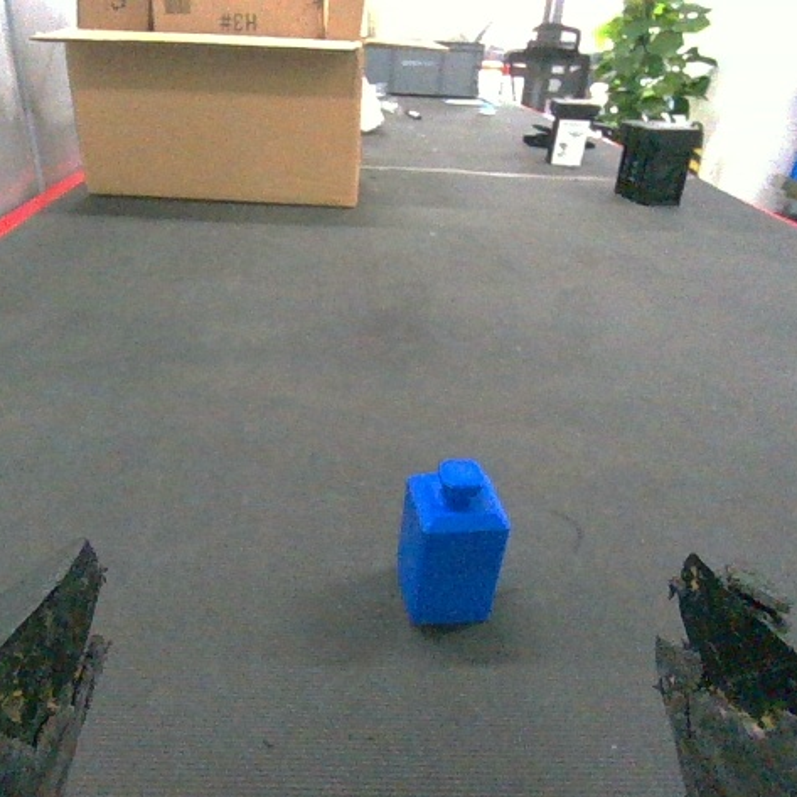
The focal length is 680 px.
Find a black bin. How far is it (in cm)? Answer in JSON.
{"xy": [656, 155], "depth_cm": 121.8}
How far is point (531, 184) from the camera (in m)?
1.39
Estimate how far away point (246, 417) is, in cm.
55.0
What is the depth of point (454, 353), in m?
0.67
